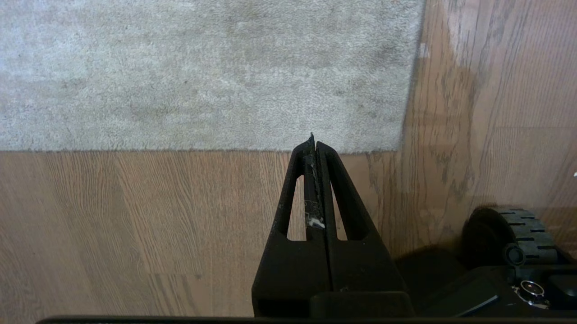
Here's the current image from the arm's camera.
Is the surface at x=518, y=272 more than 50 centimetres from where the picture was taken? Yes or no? no
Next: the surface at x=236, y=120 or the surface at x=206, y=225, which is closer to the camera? the surface at x=236, y=120
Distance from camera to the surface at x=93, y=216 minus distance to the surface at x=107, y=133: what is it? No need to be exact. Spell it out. eight centimetres
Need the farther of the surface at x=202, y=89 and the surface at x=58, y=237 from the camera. the surface at x=58, y=237
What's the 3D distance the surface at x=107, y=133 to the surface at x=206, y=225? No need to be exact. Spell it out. twenty-three centimetres
